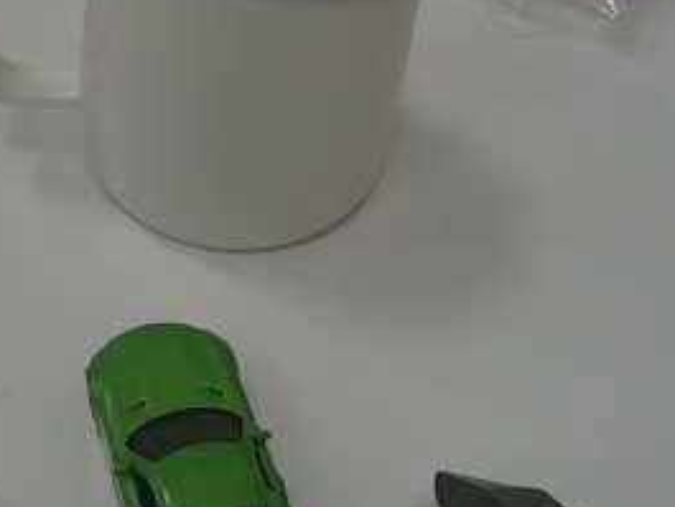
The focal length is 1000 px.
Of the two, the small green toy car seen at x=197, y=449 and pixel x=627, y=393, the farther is pixel x=627, y=393.
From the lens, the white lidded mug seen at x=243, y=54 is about 9 inches away.
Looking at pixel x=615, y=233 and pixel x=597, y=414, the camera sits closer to pixel x=597, y=414.
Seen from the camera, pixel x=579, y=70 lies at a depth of 14 inches.
